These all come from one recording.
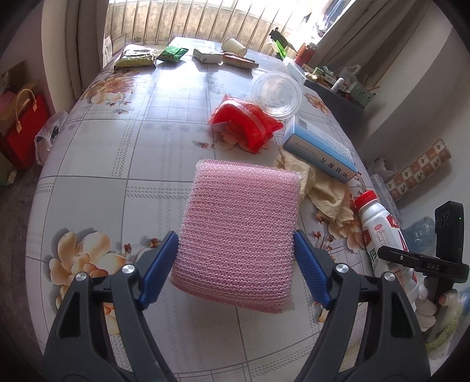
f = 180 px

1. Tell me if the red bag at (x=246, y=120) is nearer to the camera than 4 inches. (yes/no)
no
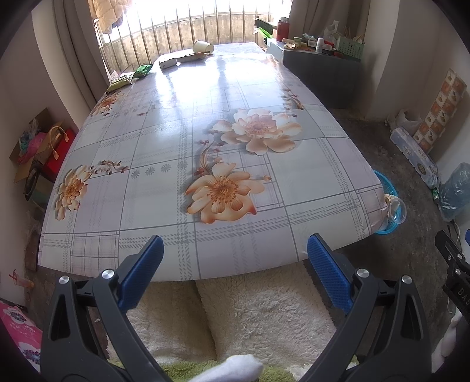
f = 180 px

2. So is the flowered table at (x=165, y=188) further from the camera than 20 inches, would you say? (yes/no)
no
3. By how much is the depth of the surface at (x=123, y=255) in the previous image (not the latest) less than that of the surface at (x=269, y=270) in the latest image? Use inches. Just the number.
1.6
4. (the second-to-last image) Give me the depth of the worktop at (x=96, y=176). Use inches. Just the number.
5.9
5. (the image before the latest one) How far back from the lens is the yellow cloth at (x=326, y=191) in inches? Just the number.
9.2
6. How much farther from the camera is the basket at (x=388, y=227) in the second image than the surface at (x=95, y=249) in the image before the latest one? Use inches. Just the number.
12.1
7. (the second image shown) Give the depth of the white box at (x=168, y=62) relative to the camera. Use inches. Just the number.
17.6
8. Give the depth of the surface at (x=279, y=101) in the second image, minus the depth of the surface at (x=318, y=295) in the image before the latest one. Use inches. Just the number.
9.3
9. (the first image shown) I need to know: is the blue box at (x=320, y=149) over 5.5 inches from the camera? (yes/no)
yes
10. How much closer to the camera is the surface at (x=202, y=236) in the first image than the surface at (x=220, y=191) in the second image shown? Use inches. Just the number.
3.9
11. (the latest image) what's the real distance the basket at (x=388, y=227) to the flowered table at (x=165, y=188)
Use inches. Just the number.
25.0
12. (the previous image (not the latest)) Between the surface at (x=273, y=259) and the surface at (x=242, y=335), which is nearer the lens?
surface at (x=273, y=259)
